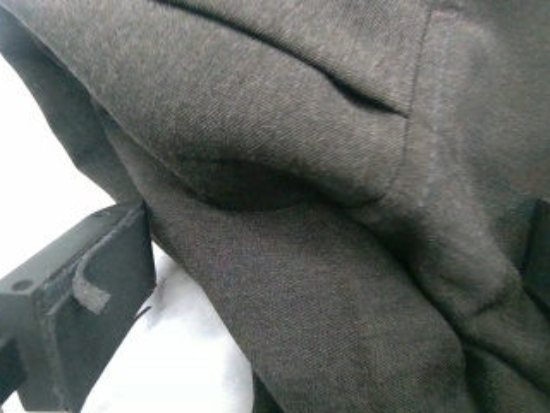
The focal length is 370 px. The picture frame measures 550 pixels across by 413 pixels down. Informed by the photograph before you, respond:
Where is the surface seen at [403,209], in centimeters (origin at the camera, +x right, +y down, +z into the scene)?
(2.8, 0.1, 8.0)

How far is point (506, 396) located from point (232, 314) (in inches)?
2.49

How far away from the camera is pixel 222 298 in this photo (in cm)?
8.3

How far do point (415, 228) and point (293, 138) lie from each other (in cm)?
3.4

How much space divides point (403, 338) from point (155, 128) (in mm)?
67

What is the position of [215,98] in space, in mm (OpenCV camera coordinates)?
(-11, -21, 72)

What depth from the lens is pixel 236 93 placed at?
7.2 centimetres

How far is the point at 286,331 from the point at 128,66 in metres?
0.062

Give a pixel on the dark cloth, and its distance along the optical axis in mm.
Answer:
[346, 214], 86 mm

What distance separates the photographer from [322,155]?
75 mm

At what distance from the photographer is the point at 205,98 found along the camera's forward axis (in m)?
0.072

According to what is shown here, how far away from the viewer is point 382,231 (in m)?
0.084

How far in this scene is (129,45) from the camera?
0.235 ft

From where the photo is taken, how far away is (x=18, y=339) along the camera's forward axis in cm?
6.4

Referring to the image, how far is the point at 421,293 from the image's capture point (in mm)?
86
